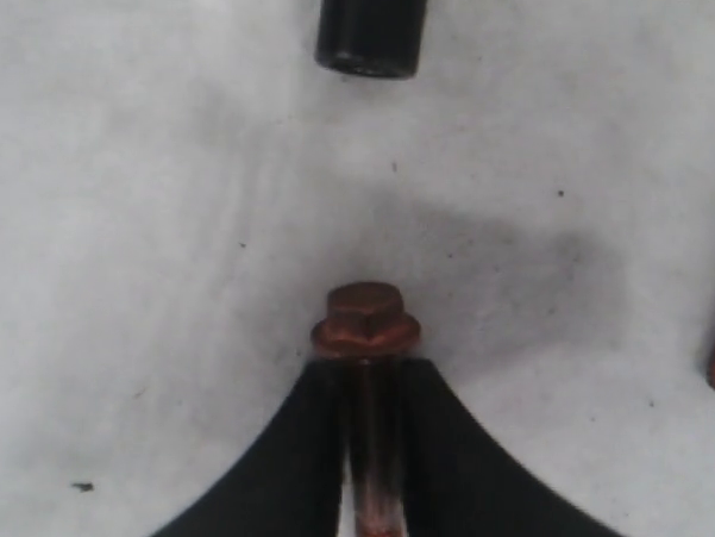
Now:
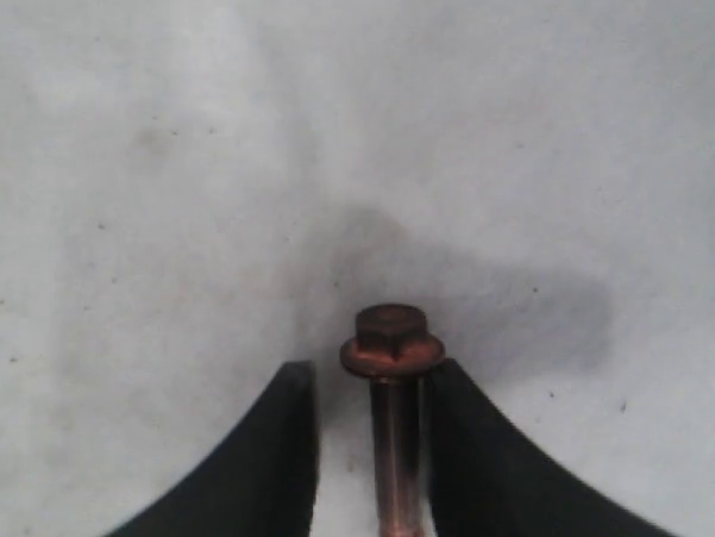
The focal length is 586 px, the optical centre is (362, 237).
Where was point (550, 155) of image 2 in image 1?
out of view
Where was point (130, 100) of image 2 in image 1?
out of view
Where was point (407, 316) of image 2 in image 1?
moved
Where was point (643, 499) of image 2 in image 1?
out of view
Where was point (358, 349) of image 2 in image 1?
moved
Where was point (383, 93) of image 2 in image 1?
out of view
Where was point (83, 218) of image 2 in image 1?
out of view
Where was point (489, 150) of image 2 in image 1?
out of view
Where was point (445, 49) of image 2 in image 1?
out of view
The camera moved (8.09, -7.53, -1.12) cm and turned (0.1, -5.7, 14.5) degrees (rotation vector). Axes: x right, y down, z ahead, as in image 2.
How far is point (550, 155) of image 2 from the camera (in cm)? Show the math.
Same point in image 1: out of view, so can't triangulate
Depth ≈ 12.2 cm
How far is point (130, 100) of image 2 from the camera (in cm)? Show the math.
Same point in image 1: out of view, so can't triangulate
Depth ≈ 11.5 cm
